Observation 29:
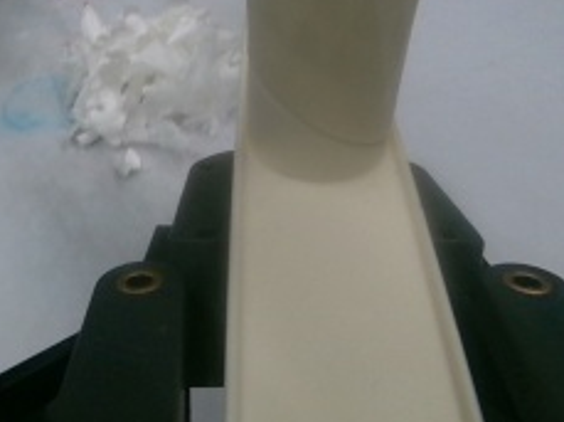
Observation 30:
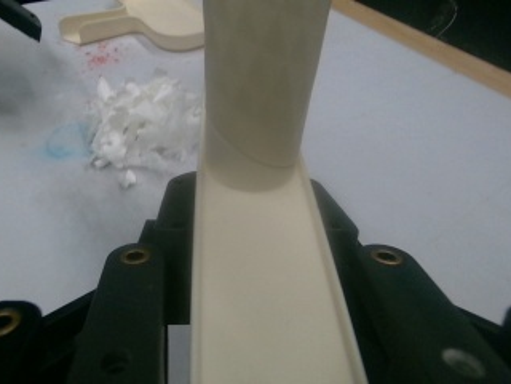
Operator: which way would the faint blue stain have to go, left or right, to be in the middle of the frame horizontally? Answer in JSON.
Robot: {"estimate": "right"}
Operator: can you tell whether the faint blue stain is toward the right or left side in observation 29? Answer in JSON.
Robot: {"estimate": "left"}
